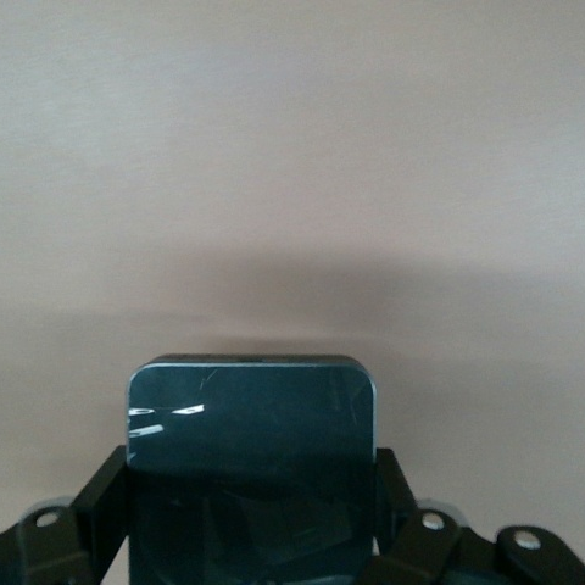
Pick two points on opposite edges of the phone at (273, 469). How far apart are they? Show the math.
Actual size ≈ 7.1 cm
Endpoints: (129, 469), (373, 469)
Size in pixels = 373 − 129 = 244 px
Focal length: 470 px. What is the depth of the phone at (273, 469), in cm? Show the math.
Depth = focal length × actual size ÷ size in pixels = 470 × 7.1 ÷ 244 = 13.7 cm
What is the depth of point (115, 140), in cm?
19.2
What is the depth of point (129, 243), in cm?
20.1
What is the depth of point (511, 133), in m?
0.204
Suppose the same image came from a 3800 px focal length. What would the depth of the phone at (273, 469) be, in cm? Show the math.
Depth = focal length × actual size ÷ size in pixels = 3800 × 7.1 ÷ 244 = 110.6 cm
